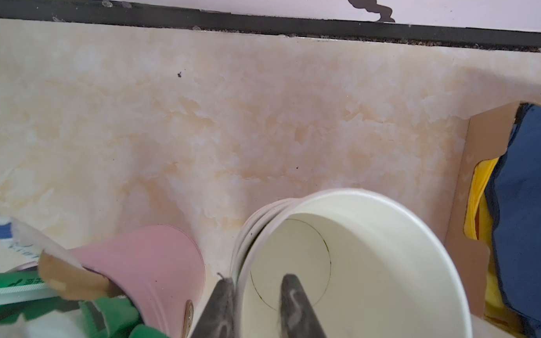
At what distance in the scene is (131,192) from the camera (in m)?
0.286

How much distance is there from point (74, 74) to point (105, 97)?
4.7 cm

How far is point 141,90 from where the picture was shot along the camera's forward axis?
0.296 meters

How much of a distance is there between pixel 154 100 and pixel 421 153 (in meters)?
0.323

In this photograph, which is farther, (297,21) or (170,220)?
(297,21)

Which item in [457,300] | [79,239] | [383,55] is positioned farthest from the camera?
[383,55]

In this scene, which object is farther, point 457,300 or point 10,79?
point 10,79

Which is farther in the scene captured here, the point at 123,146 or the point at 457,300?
the point at 123,146

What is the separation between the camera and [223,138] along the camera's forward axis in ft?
0.989

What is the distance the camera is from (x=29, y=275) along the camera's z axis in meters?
0.135

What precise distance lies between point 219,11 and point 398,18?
244 mm

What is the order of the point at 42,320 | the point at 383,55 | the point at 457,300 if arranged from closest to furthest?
the point at 42,320, the point at 457,300, the point at 383,55

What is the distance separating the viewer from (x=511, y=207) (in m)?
0.280

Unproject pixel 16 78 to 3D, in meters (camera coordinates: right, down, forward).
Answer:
(-0.299, -0.099, 0.282)

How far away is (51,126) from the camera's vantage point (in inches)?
11.12

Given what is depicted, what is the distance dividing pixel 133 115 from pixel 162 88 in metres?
0.045

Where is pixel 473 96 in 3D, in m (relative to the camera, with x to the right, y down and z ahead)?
(0.252, -0.086, 0.337)

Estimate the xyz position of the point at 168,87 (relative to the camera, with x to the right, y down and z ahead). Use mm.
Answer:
(-122, -92, 300)

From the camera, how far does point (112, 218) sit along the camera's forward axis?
0.924 ft

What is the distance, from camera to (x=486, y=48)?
361 mm

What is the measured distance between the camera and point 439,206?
1.047 ft

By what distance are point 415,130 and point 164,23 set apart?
337 millimetres

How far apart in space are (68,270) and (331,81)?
0.304 metres
